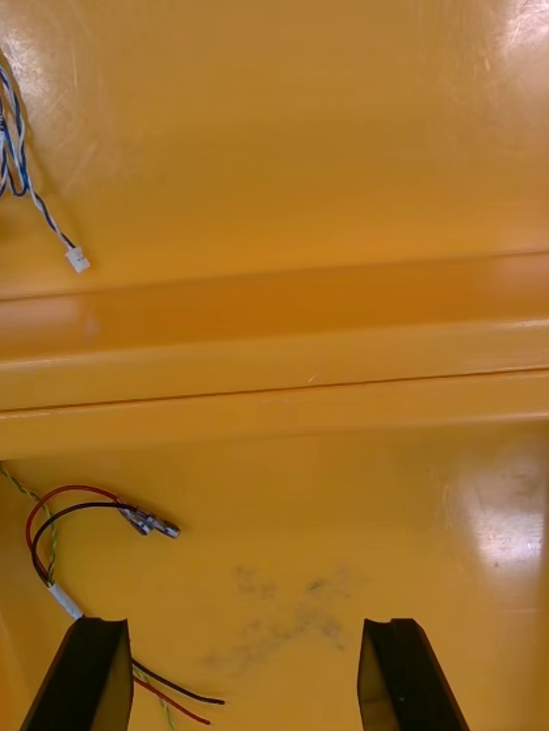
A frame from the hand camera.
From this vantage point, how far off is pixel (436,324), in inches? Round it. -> 5 inches
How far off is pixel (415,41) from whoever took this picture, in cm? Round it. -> 17 centimeters
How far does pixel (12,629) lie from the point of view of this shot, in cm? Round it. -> 26 centimeters
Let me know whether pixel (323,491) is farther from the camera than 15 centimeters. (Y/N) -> Y
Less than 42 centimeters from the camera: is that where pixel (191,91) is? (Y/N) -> Y
